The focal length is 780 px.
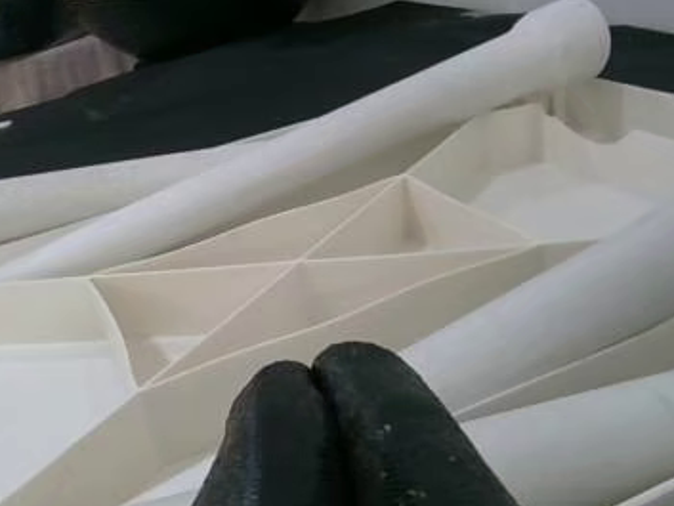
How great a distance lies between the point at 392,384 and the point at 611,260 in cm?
19.3

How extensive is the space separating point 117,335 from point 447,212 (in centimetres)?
16.7

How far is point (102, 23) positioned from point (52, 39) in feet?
0.926

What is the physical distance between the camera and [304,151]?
1.392 feet

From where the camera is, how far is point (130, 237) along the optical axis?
0.393m

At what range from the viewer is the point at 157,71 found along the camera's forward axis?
0.851 meters

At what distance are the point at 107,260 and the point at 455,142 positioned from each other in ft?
0.662

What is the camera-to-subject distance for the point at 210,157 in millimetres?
444

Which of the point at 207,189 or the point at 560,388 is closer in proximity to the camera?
the point at 560,388

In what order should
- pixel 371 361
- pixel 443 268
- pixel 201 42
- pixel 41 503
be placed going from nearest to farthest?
1. pixel 371 361
2. pixel 41 503
3. pixel 443 268
4. pixel 201 42

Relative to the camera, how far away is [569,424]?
0.689 feet

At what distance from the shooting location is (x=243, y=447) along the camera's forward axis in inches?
3.00

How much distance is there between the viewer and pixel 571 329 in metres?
0.245

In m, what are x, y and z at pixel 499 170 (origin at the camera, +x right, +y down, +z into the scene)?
(0.091, -0.046, 0.455)

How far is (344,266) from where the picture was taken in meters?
0.333

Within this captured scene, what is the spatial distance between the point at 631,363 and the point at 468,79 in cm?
24.7

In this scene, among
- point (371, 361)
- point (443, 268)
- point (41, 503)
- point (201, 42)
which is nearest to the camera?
point (371, 361)

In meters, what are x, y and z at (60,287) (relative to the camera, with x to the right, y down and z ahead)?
(-0.128, 0.016, 0.352)

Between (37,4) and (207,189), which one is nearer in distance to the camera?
(207,189)

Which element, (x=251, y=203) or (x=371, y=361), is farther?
(x=251, y=203)

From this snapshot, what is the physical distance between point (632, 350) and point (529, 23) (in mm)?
274

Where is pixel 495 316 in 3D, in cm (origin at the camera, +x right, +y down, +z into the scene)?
(4.9, 2.0, 24.9)

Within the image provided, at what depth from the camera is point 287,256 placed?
1.235ft
